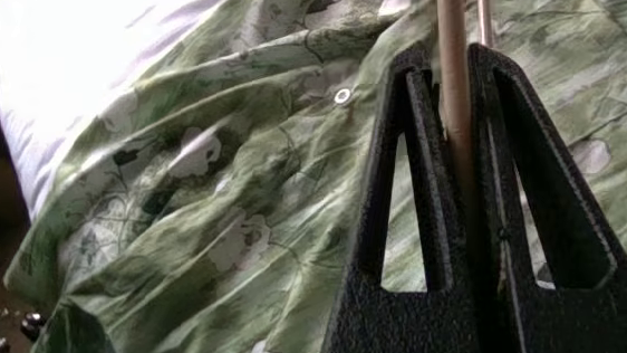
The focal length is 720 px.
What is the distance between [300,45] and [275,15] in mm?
56

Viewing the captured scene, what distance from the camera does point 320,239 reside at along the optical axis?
0.45m

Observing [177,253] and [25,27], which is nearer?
[177,253]

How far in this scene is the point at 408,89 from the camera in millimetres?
115

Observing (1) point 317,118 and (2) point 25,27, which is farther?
(2) point 25,27

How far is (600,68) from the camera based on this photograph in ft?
1.32

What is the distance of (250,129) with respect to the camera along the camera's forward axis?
539 mm

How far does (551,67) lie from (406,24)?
0.363ft

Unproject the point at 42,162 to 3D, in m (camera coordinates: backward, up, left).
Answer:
(-0.690, 0.015, 0.246)

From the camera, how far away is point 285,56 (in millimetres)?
533

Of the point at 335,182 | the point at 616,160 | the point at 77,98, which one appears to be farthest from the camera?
the point at 77,98

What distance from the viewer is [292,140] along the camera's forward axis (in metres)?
0.51

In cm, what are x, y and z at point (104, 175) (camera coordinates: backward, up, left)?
(-58.5, 0.2, 16.2)

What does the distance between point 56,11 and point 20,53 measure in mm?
58

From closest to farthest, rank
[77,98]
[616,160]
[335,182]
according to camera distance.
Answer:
[616,160] → [335,182] → [77,98]

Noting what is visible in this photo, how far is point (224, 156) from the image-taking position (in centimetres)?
53.6

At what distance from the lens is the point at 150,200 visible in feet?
1.77

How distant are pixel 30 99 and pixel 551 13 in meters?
0.54

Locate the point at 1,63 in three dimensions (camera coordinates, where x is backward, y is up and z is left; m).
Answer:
(-0.814, 0.126, 0.338)

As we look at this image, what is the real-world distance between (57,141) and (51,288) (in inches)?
5.45

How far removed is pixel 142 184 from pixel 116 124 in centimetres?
7.2

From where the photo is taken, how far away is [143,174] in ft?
1.85

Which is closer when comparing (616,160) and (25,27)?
(616,160)
